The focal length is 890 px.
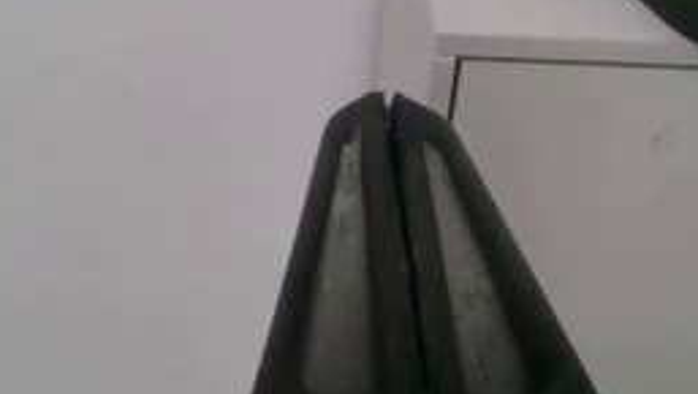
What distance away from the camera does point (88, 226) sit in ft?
2.06

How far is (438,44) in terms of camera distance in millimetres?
272

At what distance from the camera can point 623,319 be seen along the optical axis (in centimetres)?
35.8

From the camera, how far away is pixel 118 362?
723 mm

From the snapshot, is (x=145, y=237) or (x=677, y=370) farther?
(x=145, y=237)

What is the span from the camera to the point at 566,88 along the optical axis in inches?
11.21

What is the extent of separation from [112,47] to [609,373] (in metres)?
0.34

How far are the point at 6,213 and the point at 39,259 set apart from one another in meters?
0.05

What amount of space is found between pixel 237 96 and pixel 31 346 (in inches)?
11.85

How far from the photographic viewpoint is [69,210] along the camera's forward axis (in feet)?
2.03

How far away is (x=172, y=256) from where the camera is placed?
64.7 cm

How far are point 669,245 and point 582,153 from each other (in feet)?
0.20

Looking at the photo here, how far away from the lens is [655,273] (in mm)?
342

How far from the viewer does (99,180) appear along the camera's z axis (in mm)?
601

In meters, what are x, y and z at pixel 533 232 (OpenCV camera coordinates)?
(0.065, 0.013, 0.324)

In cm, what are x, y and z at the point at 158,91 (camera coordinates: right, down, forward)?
(-12.3, -6.7, 55.8)

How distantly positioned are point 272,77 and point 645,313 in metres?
0.28

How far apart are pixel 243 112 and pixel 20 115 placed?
145 millimetres

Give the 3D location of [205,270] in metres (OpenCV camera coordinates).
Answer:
(-0.109, 0.054, 0.657)
